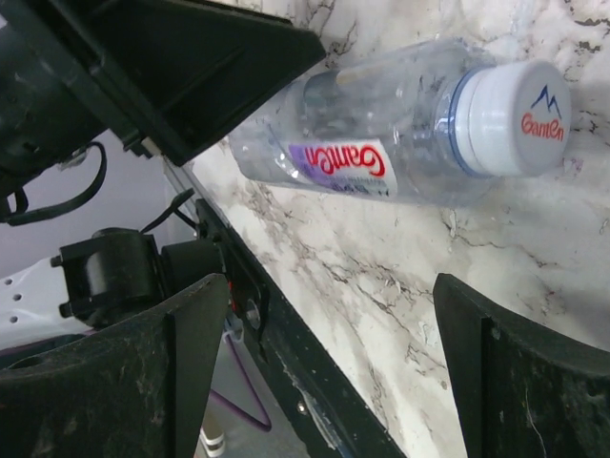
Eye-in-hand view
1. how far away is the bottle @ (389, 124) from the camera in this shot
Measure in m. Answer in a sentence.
The distance between the lens and the bottle @ (389, 124) is 0.128 m.
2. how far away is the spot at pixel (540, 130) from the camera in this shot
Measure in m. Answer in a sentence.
The estimated depth of the spot at pixel (540, 130) from the camera is 0.104 m.
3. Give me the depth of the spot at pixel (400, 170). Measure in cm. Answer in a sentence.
The z-distance from the camera to the spot at pixel (400, 170) is 12.8 cm.
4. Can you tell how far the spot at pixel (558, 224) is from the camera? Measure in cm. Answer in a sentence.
The estimated depth of the spot at pixel (558, 224) from the camera is 13.4 cm.
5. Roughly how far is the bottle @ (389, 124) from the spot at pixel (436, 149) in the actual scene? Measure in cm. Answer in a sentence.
The segment joining the bottle @ (389, 124) and the spot at pixel (436, 149) has a length of 1.9 cm.
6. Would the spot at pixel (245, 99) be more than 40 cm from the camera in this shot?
No.
